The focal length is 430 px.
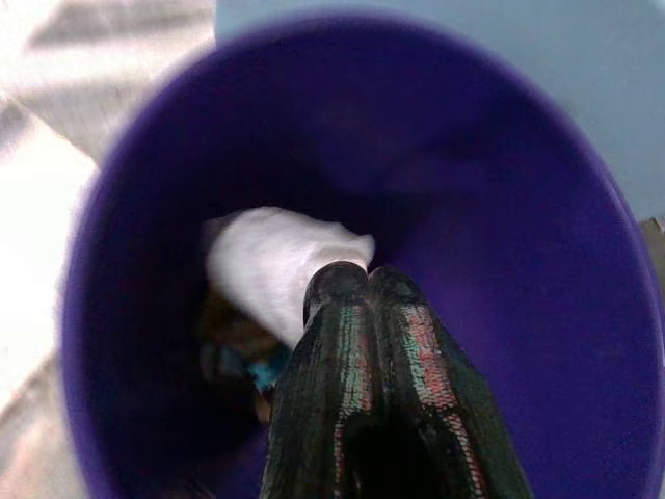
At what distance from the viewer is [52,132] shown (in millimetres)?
657

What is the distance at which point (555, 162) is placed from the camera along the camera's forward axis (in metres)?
0.234

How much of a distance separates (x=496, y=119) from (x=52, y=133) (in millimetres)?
686

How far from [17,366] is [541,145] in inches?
25.94

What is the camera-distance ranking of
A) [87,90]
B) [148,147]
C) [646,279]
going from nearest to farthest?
[148,147] → [646,279] → [87,90]

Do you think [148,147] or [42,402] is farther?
[42,402]

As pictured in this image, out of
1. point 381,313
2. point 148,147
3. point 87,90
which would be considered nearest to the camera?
point 381,313

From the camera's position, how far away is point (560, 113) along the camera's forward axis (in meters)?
0.215

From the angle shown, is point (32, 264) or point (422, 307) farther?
point (32, 264)

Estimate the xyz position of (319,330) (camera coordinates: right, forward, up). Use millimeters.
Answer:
(-3, 68, -13)

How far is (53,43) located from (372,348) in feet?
2.827

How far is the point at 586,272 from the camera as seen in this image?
24.8 cm

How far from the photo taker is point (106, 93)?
703 millimetres

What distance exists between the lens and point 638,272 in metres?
0.224

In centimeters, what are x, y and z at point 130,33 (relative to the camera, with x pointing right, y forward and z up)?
(-36.5, 74.6, 37.7)

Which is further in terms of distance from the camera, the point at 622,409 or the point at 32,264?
the point at 32,264

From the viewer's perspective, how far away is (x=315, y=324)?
0.231 feet

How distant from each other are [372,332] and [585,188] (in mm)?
212

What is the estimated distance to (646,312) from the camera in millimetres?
222

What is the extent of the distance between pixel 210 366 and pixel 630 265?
285 mm

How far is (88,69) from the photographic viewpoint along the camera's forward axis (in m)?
0.704

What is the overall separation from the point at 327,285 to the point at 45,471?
64.6 cm

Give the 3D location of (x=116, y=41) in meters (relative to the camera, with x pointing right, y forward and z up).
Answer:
(-0.383, 0.734, 0.358)
